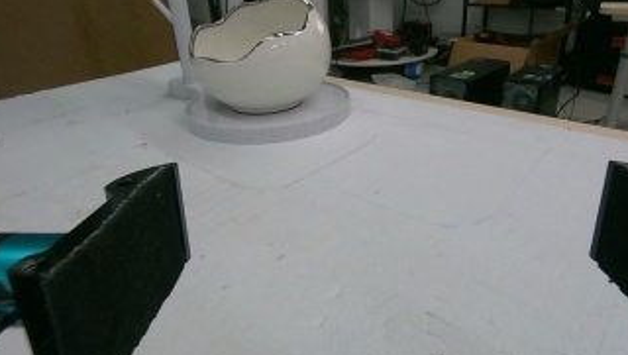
what depth is the point at [110, 22] at
A) 193.5 centimeters
B) 2014.5 centimeters
C) 422.6 centimeters
D) 922.6 centimeters
A)
camera to the point at [426, 312] distance pls
A) 74.5 centimeters
B) 19.0 centimeters
C) 47.3 centimeters
D) 30.0 centimeters
B)
So how far away from us is the point at [154, 136] in this picture?
A) 41.4 centimeters
B) 67.0 centimeters
A)
depth check: the point at [609, 73] beyond the point at [203, 308]?
A) No
B) Yes
B)
Tell me if the point at [532, 281] is beyond 40 centimeters from the camera.
A) Yes
B) No
B)
If I'm looking through this camera, how far away is the point at [389, 263]?
A) 22.2 centimeters
B) 40.0 centimeters
C) 72.0 centimeters
A)
